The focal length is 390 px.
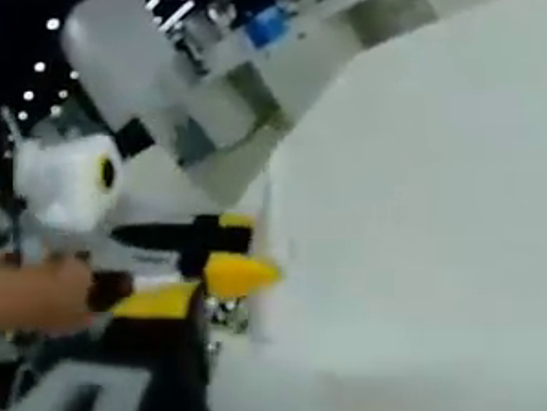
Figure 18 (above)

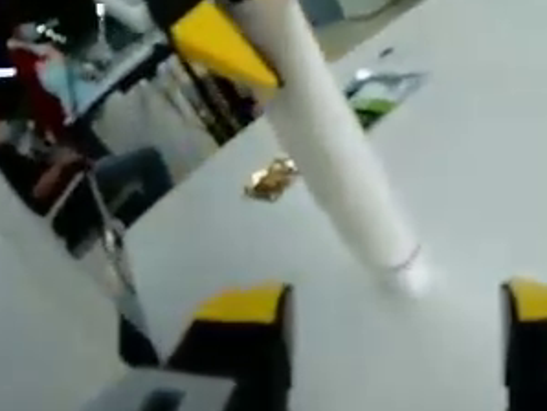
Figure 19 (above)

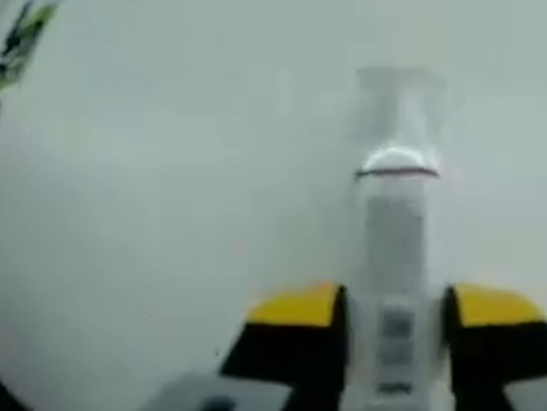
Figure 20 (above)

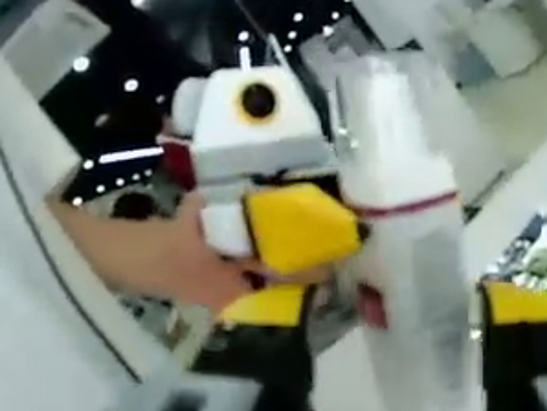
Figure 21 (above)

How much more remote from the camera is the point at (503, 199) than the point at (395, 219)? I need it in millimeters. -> 427 mm
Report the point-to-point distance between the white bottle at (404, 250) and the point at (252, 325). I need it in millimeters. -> 43 mm
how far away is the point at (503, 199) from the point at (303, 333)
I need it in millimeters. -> 548 mm
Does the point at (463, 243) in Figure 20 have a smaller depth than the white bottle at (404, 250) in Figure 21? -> No
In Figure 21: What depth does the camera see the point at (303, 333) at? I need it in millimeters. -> 90 mm
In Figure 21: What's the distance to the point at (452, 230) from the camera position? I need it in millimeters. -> 90 mm
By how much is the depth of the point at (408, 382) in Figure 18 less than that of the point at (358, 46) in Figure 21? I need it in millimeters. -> 4673 mm
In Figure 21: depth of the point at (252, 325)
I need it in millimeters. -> 94 mm
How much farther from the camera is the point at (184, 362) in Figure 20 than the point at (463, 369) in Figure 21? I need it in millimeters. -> 62 mm
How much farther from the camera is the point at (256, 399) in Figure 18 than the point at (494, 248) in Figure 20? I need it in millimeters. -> 247 mm
